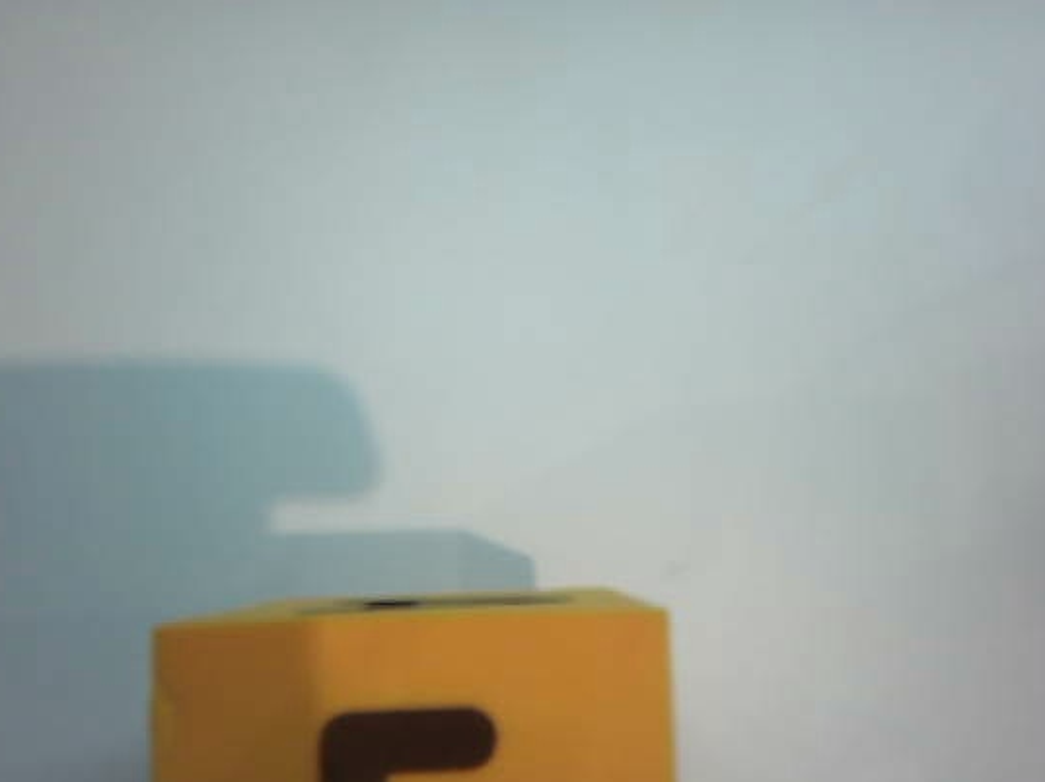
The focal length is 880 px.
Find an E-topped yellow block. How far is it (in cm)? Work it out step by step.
Pixel: (415, 763)
Endpoints: (154, 761), (672, 761)
Span in pixels = 672 - 154 = 518 px
Real span ~ 4.4 cm
Distance = focal length * real span / span in pixels = 880 * 4.4 / 518 = 7.5 cm
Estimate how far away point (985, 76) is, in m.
0.176
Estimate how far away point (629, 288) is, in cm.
17.1
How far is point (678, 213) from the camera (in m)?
0.172
